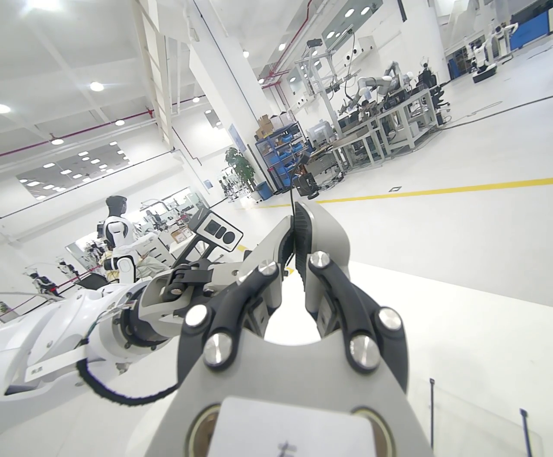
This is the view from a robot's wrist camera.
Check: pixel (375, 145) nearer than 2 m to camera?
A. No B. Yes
A
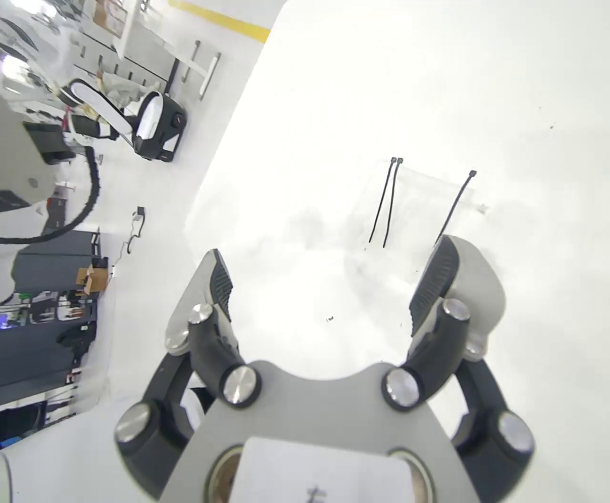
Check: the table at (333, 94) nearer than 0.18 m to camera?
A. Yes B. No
B
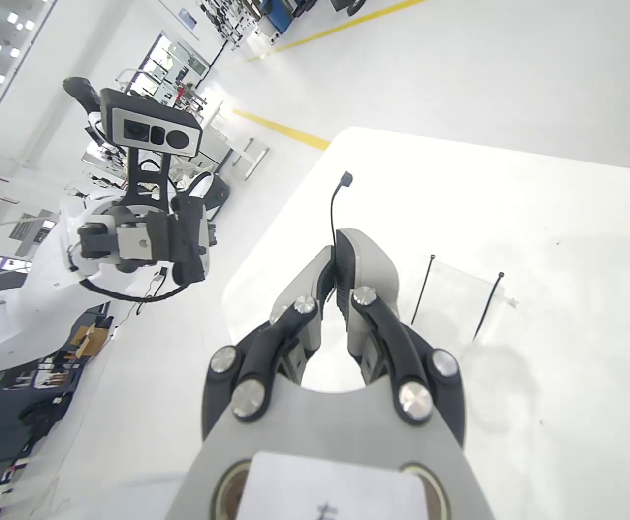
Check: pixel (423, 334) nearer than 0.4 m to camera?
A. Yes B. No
A
